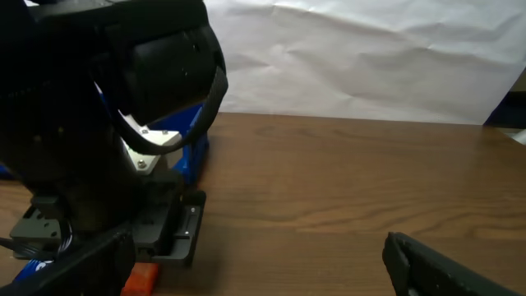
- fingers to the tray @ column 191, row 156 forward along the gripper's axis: 23.7 centimeters
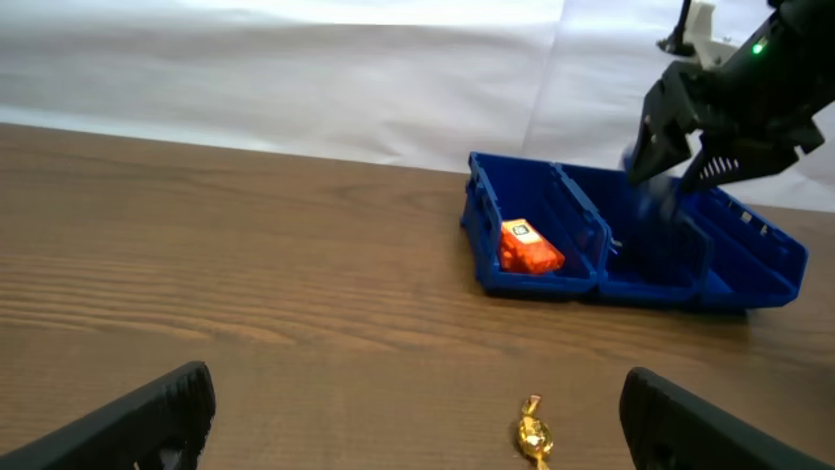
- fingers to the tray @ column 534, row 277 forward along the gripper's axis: 25.5 centimeters
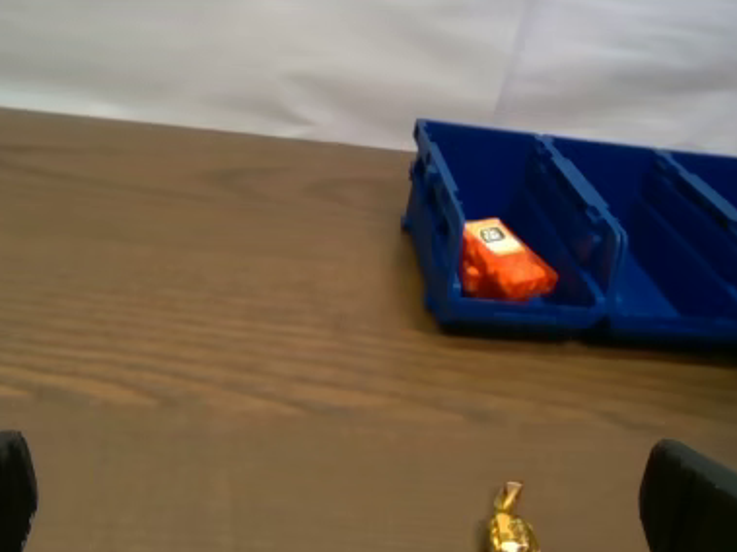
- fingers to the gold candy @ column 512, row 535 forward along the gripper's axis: 11.8 centimeters
